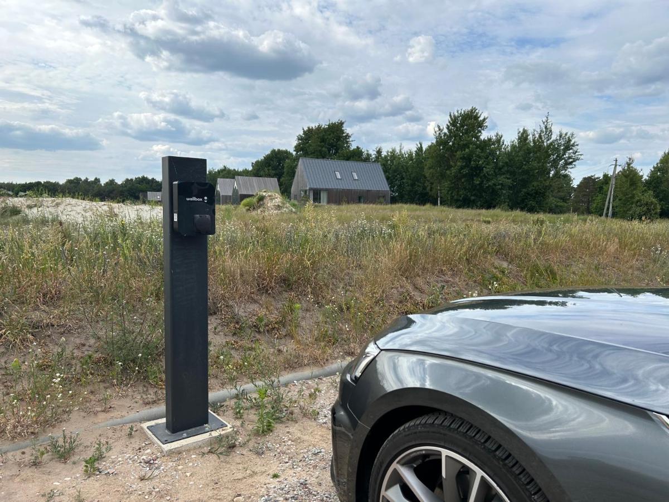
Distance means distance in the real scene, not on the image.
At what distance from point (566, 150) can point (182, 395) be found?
67.4 m

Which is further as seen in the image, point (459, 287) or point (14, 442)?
point (459, 287)

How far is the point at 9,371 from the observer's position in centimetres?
380

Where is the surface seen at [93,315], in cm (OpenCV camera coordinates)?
(-232, 62, 454)

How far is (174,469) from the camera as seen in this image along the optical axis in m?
2.96

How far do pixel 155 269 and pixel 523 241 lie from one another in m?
6.80

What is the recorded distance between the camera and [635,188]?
205ft

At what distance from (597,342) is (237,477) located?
7.38 feet

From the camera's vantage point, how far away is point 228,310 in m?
5.34

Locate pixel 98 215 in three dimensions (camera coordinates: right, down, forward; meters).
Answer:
(-3.49, -0.52, 7.00)

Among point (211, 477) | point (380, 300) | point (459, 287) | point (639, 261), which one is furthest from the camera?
point (639, 261)

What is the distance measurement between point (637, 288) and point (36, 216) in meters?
8.56

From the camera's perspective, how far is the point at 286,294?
5.98 m

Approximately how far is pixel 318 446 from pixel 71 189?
1107 centimetres

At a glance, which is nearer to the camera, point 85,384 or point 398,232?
point 85,384

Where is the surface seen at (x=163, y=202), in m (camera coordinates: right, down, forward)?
(-1.16, -0.33, 3.21)

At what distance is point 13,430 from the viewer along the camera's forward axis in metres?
3.22

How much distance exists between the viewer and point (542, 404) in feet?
4.95

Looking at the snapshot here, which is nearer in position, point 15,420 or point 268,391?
point 15,420

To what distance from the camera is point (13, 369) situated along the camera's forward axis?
3.51m

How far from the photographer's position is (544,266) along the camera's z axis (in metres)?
8.31

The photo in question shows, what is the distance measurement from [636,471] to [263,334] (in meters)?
4.30

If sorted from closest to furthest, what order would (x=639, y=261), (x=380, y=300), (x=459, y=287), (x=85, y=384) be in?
(x=85, y=384) → (x=380, y=300) → (x=459, y=287) → (x=639, y=261)
